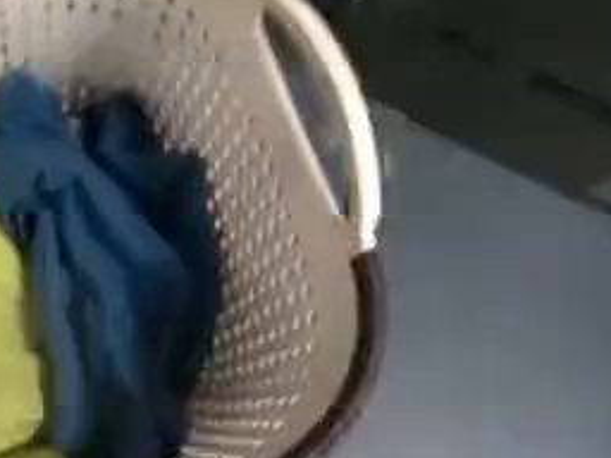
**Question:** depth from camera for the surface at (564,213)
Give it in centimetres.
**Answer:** 60.2

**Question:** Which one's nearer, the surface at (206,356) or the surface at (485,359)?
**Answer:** surface at (206,356)

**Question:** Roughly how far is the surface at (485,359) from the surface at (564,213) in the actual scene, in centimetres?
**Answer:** 12.6

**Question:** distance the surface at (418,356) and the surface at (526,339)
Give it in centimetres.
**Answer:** 7.8

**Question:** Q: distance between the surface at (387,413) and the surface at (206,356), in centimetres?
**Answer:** 15.4

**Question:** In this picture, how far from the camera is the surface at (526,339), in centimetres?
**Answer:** 55.8

